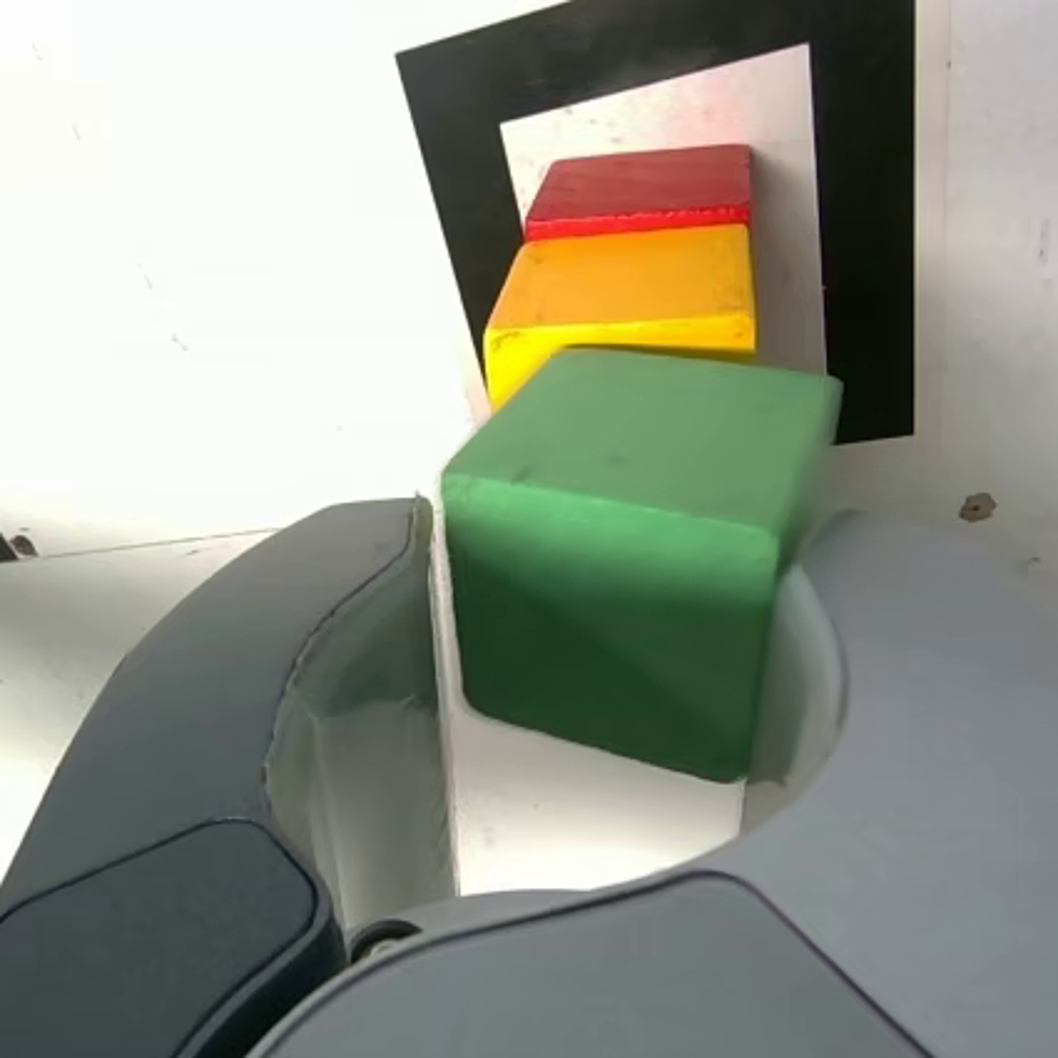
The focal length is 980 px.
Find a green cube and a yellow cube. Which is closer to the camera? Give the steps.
Green cube: pixel (621, 509), depth: about 10.3 cm
Yellow cube: pixel (670, 287), depth: about 15.0 cm
Compare the depths: 10.3 < 15.0
Closer: green cube
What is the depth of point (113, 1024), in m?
0.063
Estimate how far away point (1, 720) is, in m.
0.379
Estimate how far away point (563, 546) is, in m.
0.108
